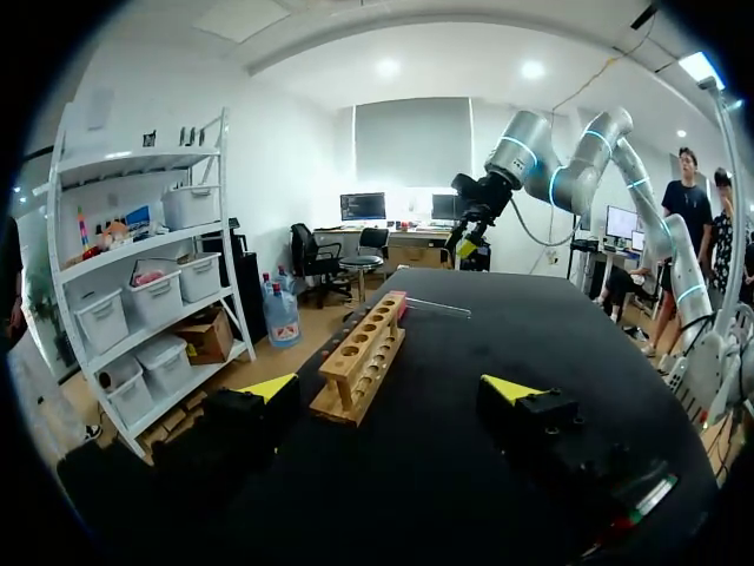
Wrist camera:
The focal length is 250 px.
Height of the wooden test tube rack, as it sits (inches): 3.3
